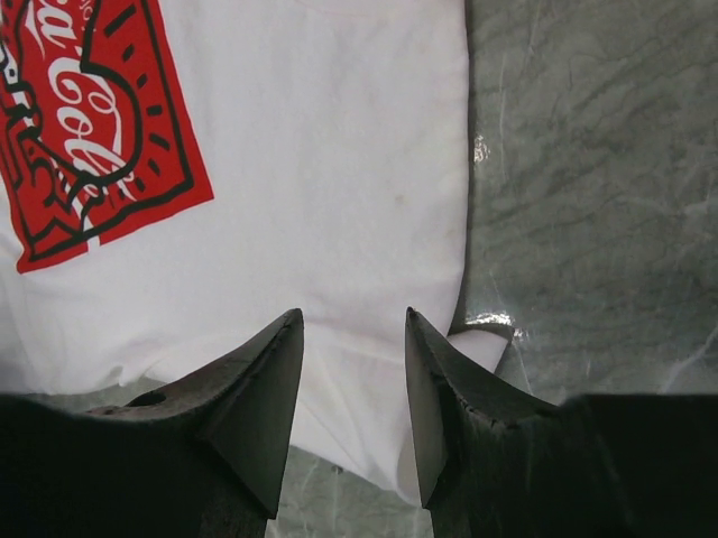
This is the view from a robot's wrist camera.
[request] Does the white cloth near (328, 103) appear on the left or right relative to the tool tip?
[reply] left
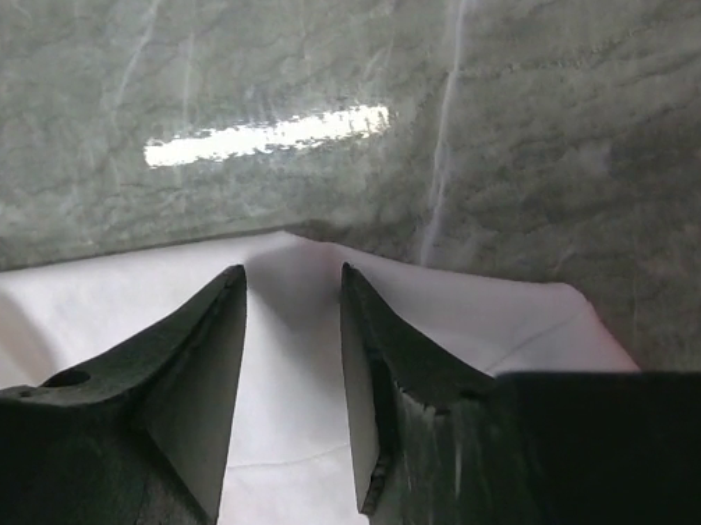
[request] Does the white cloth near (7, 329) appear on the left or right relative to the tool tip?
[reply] left
